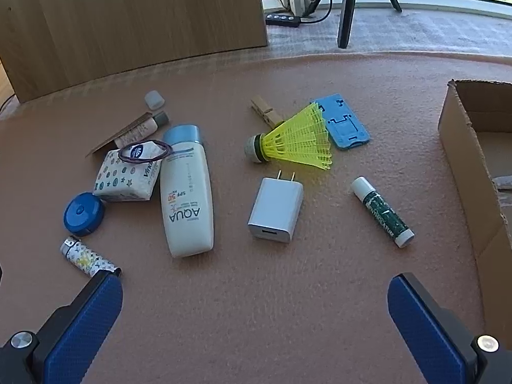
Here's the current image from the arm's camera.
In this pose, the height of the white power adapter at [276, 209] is 0.023 meters.
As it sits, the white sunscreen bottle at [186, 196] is 0.028 meters tall.
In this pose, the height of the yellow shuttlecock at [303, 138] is 0.052 meters.
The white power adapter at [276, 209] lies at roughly 0.246 meters from the camera.
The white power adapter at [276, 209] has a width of 0.036 meters.
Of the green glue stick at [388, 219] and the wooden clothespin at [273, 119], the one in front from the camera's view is the green glue stick.
